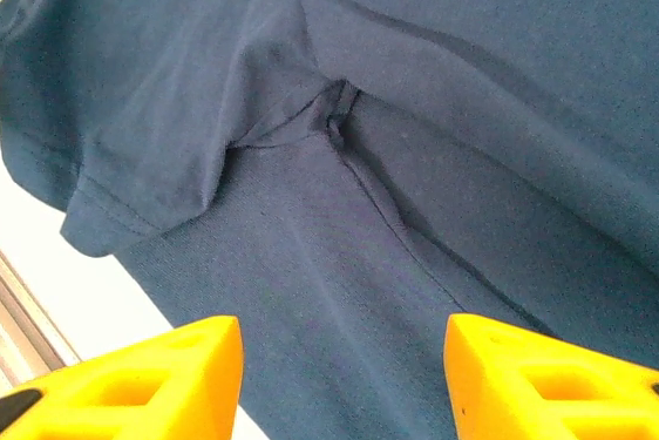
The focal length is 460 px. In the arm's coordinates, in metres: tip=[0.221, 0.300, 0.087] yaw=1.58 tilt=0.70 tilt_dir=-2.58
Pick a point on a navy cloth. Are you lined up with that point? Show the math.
Navy cloth: pixel (346, 114)
Where the gripper would land if lowered straight down: (427, 290)
Error right in the image ~ -0.027 m
Error up in the image ~ 0.064 m
Image right, in the arm's axes = (cos(yaw), sin(yaw)) = (cos(1.58), sin(1.58)) = (-0.009, 1.000)
Image up, in the arm's axes = (-sin(yaw), cos(yaw)) = (-1.000, -0.009)
Move = error right * image right + error up * image up = -0.027 * (-0.009, 1.000) + 0.064 * (-1.000, -0.009) = (-0.064, -0.028) m
New position = tip + move = (0.221, 0.300) + (-0.064, -0.028) = (0.157, 0.272) m
Length of the move = sqrt((-0.064)**2 + (-0.028)**2) = 0.070 m
Lined up (within 0.02 m)? 0.070 >= 0.02, so no
